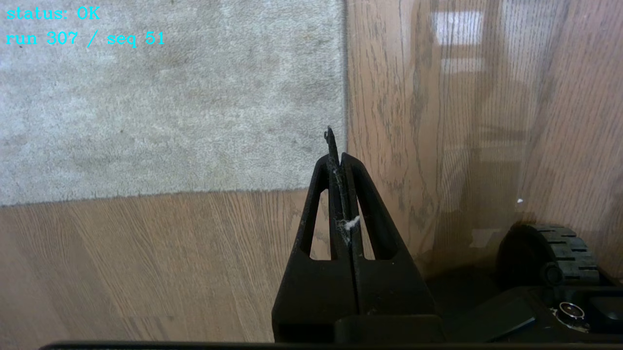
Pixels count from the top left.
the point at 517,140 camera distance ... 0.461 m
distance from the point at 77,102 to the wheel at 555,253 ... 0.706 m
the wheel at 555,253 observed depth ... 0.418 m
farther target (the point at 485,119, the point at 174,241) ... the point at 174,241
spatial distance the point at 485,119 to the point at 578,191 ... 0.208 m
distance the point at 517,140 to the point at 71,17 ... 0.642 m
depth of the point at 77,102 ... 0.454 m
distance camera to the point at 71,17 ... 0.405 m
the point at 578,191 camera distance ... 0.492 m
